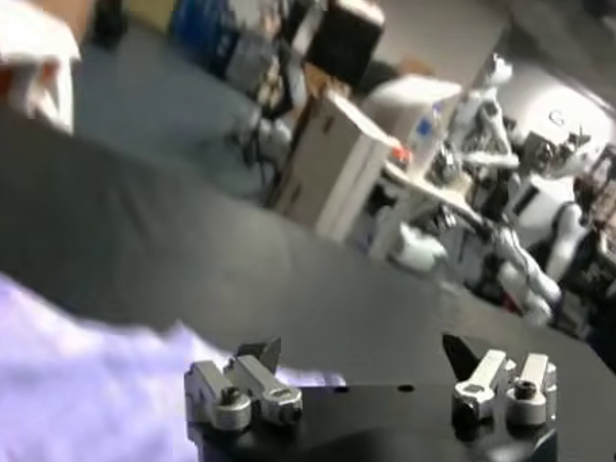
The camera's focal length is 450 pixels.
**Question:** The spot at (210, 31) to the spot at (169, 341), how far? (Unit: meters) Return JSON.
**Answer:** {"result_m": 6.627}

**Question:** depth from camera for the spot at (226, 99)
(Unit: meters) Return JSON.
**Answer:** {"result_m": 5.204}

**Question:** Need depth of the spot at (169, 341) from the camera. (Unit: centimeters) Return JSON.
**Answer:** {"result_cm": 34.0}

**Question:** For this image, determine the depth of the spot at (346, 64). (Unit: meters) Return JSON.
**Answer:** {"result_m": 2.149}

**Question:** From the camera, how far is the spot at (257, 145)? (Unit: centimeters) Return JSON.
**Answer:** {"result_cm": 376.3}

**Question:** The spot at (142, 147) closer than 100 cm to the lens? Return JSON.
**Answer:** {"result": false}

